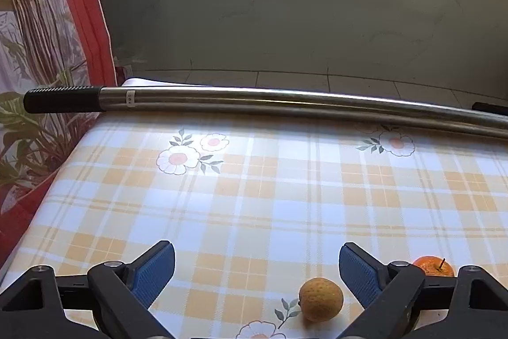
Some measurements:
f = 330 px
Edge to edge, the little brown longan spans 2.7 cm.
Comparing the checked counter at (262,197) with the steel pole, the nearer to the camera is the checked counter.
